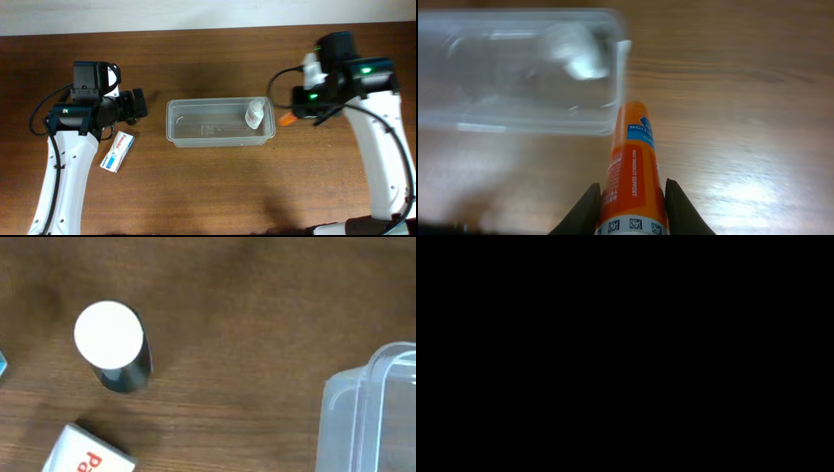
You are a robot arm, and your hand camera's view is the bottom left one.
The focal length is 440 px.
(1) Depth reading at the white cap at (113, 344)? Answer in a sentence.
Solution: In this image, the depth of the white cap at (113, 344) is roughly 20.0 cm.
(2) how far is point (9, 468) from the white cap at (113, 344) in real life
Answer in a sentence.
Solution: Measured point to point, the white cap at (113, 344) and point (9, 468) are 15.2 cm apart.
(3) In this picture, how far from the camera is point (171, 450)? Answer in a sentence.
Solution: The distance from the camera to point (171, 450) is 30.5 cm.
(4) For this image, is point (51, 412) less than 60 cm away from the camera? (Y/N)
Solution: Y
